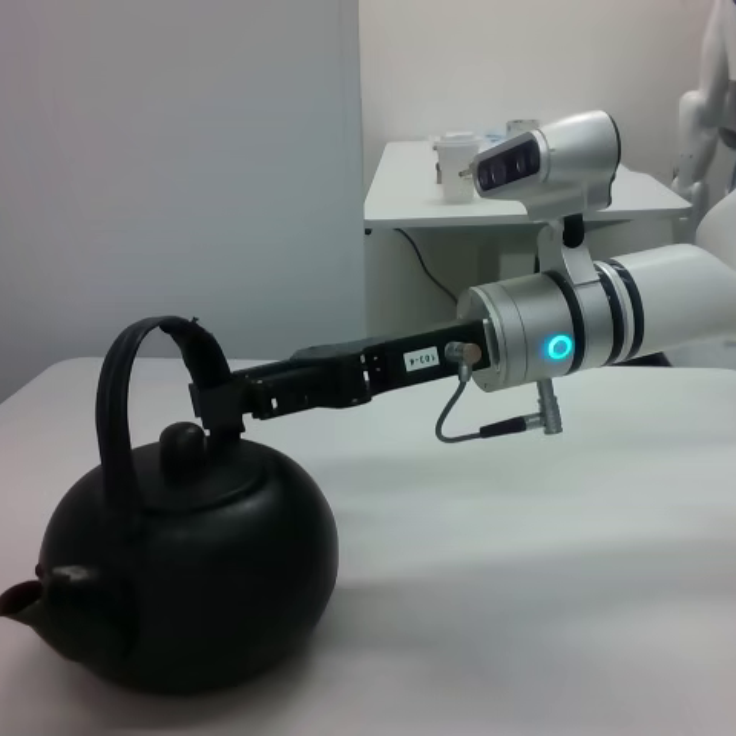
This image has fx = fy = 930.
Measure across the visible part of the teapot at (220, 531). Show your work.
Real size ~ 12.1 cm
Edge pixels: (89, 472), (335, 583)
Size in the image = sqrt((335 - 89)**2 + (583 - 472)**2) = 270 px
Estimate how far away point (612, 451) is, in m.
0.623
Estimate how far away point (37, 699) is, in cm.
41.0
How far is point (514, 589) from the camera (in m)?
0.477
